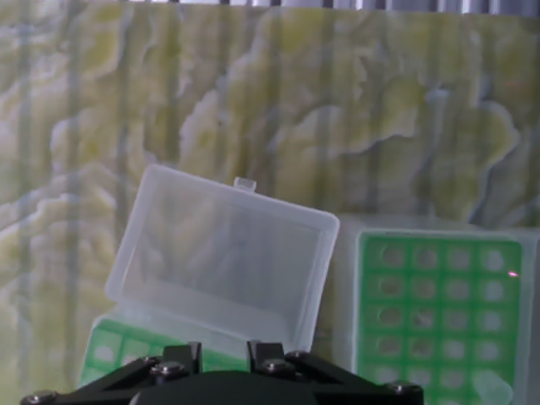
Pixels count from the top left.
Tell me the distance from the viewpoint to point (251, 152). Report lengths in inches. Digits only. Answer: 17.1
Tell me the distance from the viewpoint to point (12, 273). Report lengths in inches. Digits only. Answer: 17.5
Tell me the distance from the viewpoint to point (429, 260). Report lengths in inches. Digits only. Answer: 12.1
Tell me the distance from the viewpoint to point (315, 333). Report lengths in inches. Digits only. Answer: 17.6
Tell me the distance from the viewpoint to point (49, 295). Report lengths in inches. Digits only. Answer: 17.5
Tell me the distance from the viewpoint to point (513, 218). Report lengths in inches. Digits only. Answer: 17.3
